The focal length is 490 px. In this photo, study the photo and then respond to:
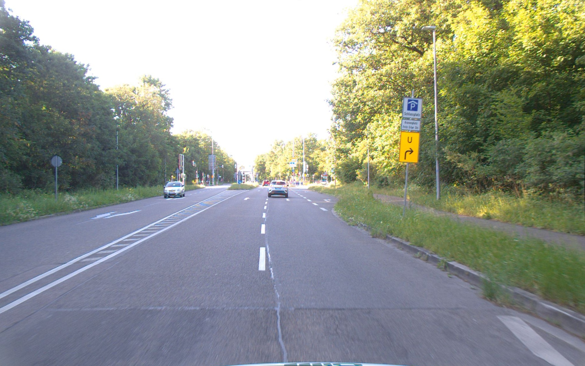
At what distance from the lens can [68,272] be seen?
788 centimetres

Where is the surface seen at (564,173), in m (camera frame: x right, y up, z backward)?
(8.10, 0.20, -14.90)

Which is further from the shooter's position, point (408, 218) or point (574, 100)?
point (574, 100)

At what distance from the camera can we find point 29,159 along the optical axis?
3789cm

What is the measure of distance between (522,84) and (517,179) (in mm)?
4558

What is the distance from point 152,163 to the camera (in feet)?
245

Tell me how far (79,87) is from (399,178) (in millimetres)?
30966

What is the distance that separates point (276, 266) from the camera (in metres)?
8.69

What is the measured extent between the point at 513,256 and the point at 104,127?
170 ft

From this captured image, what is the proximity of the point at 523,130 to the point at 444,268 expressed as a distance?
14924 mm

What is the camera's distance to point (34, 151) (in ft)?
125

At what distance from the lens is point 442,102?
27290 mm

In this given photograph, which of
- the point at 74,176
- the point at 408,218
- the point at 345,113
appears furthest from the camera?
the point at 74,176

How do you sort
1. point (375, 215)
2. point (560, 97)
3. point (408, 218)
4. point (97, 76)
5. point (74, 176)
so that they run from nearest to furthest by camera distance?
point (408, 218) < point (375, 215) < point (560, 97) < point (74, 176) < point (97, 76)

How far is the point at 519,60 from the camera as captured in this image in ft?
70.4

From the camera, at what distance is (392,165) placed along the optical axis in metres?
46.7

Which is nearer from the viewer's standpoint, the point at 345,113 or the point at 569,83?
the point at 569,83

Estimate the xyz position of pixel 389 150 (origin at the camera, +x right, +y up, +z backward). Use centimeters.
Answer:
(879, 273, -4698)

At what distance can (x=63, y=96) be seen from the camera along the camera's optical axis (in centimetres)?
4482

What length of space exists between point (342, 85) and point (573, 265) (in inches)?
1229

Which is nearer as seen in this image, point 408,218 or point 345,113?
point 408,218

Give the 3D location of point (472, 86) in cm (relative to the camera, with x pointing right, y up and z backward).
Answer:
(879, 449, -2474)

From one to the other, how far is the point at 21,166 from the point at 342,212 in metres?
29.1
